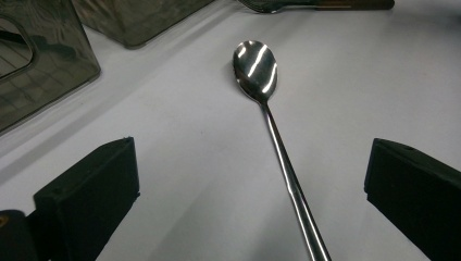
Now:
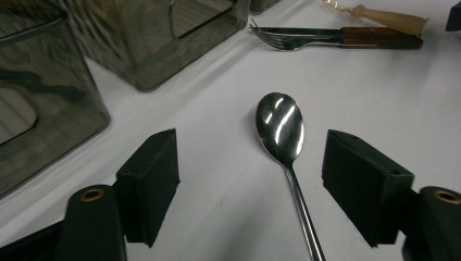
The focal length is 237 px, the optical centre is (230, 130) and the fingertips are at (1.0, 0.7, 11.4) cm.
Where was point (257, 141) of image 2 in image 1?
[235, 84]
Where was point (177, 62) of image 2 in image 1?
[162, 24]
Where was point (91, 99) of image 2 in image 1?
[83, 54]
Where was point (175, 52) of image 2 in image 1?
[160, 15]
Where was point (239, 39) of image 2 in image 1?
[221, 4]
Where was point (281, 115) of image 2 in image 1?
[254, 55]
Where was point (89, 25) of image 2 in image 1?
out of view
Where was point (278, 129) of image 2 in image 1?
[252, 68]
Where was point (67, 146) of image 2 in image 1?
[61, 91]
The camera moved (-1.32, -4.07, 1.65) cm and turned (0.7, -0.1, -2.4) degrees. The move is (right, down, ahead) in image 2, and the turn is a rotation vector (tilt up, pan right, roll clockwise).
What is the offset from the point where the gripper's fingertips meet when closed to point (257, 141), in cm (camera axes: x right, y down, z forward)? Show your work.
Match in image 1: (235, 84)
Lens distortion: small
With the camera's turn undone = (235, 84) rotated by (-0.7, 0.1, 2.4) degrees = (237, 87)
Shift in y = 87 - 141 = -54 px
Pixels from centre = 87 - 130 = -43 px
Depth = (focal length * move down - pixels from centre * move ahead) / shift = (237 * (-4.07) - (-43) * 1.65) / (-54) = (-964.59 - (-70.95)) / (-54) = -893.64 / (-54) = 16.5 cm
Right of the camera = (x - centre x) * depth / focal length = (257 - 230) * 16.5 / 237 = 1.9 cm
Down from the camera = (y - centre y) * depth / focal length = (141 - 130) * 16.5 / 237 = 0.8 cm
Offset = (right, down, depth) - fingertips = (1.9, 0.8, 16.5) - (1.0, 0.7, 11.4) = (0.9, 0.1, 5.1) cm
Between the fingers? no
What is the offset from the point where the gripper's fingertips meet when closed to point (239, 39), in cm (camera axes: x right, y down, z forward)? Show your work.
Match in image 1: (221, 4)
Lens distortion: small
With the camera's turn undone = (221, 4) rotated by (-0.7, 0.1, 2.4) degrees = (227, 7)
Shift in y = 7 - 39 = -32 px
Pixels from centre = 7 - 130 = -123 px
Depth = (focal length * move down - pixels from centre * move ahead) / shift = (237 * (-4.07) - (-123) * 1.65) / (-32) = (-964.59 - (-202.95)) / (-32) = -761.64 / (-32) = 23.8 cm
Right of the camera = (x - centre x) * depth / focal length = (239 - 230) * 23.8 / 237 = 0.9 cm
Down from the camera = (y - centre y) * depth / focal length = (39 - 130) * 23.8 / 237 = -9.1 cm
Offset = (right, down, depth) - fingertips = (0.9, -9.1, 23.8) - (1.0, 0.7, 11.4) = (-0.1, -9.8, 12.4) cm
Between the fingers? no
